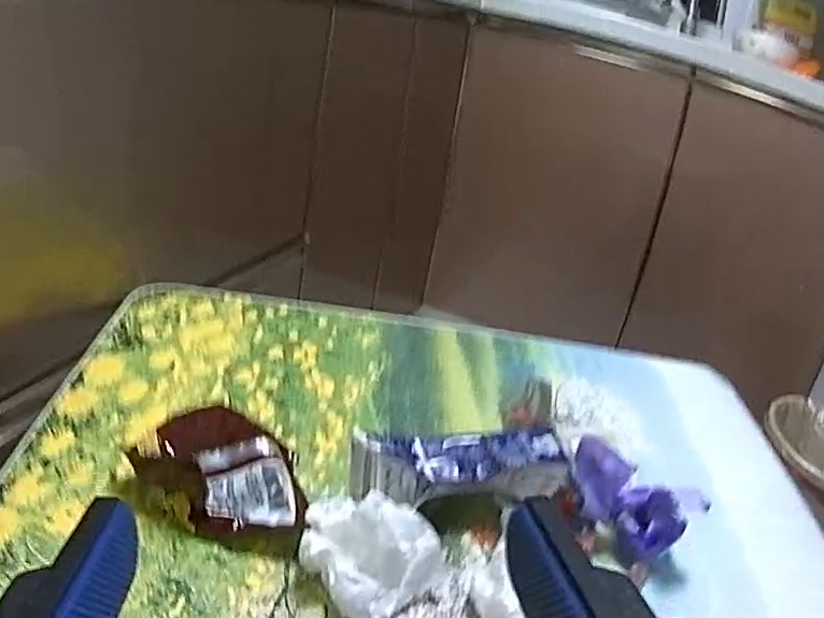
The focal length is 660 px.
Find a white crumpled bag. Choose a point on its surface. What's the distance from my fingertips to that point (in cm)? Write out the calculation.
Where the fingertips would meet: pixel (320, 503), depth ~ 13.1 cm
White crumpled bag: pixel (375, 557), depth ~ 31.2 cm
Forward = object depth - fingertip depth = 31.2 - 13.1 = 18.1 cm
Right of the fingertips ~ 2.7 cm
Down from the fingertips ~ 7.7 cm
Distance = sqrt(forward**2 + right**2 + down**2) = sqrt(18.1**2 + 2.7**2 + 7.7**2) = 19.9 cm
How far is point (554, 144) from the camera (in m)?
1.216
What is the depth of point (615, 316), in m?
1.283
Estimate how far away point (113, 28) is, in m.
0.449
